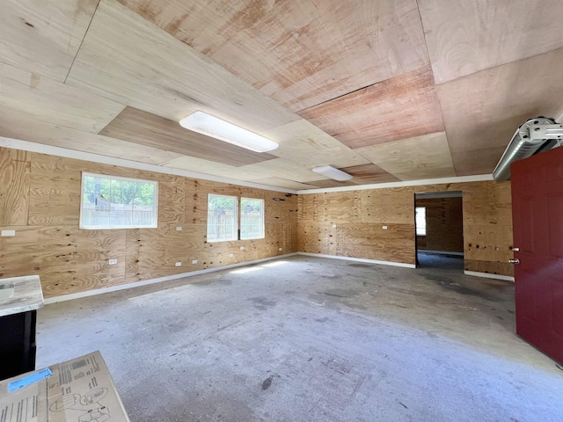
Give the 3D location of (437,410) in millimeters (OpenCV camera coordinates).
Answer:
(1116, 1424, 1589)

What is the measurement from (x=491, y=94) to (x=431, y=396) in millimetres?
2587

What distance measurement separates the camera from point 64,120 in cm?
262

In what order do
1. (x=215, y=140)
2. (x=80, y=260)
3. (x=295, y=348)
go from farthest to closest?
(x=80, y=260) → (x=215, y=140) → (x=295, y=348)

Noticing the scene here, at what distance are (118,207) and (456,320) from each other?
5945 millimetres

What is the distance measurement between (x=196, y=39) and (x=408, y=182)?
665 centimetres

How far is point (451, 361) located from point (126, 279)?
519 cm

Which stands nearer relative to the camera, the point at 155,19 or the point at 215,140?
the point at 155,19

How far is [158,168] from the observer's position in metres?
4.84

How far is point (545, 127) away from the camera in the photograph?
84.4 inches

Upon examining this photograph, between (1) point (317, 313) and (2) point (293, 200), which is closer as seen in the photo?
(1) point (317, 313)

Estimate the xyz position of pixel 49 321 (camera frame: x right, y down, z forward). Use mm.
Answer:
(-3055, 1455, 2930)

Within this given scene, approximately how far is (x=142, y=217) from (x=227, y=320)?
3.06 meters

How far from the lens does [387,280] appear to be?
5.05 m

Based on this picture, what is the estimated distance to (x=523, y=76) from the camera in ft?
5.63

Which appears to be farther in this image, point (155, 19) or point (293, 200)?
point (293, 200)

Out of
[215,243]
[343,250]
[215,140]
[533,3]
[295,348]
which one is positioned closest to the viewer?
[533,3]

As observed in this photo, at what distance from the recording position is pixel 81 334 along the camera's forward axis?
2.60m

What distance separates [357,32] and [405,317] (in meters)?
3.34

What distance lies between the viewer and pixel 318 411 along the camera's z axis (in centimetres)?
158

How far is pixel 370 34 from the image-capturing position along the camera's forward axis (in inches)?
53.7

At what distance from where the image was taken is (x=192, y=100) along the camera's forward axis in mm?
2127

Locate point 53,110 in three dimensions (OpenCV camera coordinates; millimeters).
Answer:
(-2433, -1074, 2369)
